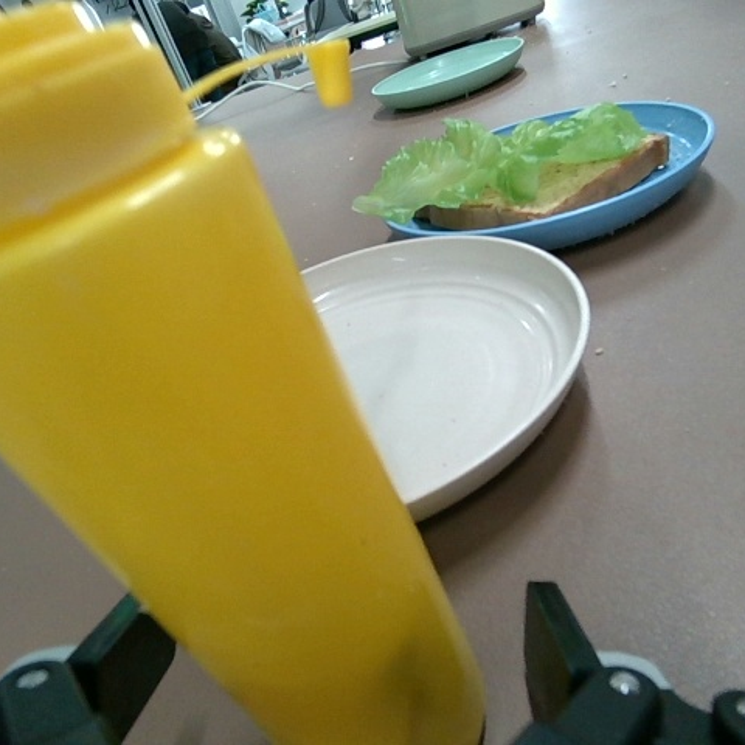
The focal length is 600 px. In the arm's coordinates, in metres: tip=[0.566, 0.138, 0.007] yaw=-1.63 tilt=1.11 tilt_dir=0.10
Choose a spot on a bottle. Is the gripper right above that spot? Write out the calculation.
Bottle: pixel (174, 390)
Spot straight below the gripper: (371, 620)
Error right in the picture ≈ 0.018 m, after correcting for the viewing angle (in raw pixels, the point is left of the landing spot)
Error up in the picture ≈ -0.048 m, after correcting for the viewing angle (in raw pixels, the point is above the landing spot)
Picture right, in the arm's axes = (cos(yaw), sin(yaw)) = (cos(-1.63), sin(-1.63)) = (-0.059, -0.998)
Picture up, in the arm's axes = (-sin(yaw), cos(yaw)) = (0.998, -0.059)
Move = error right × picture right + error up × picture up = 0.018 × (-0.059, -0.998) + (-0.048) × (0.998, -0.059) = (-0.049, -0.015) m
New position = tip + move = (0.566, 0.138) + (-0.049, -0.015) = (0.517, 0.123) m
Distance to move = √((-0.049)² + (-0.015)²) = 0.051 m
Lined up (within 0.02 m)? 0.051 ≥ 0.02, so no
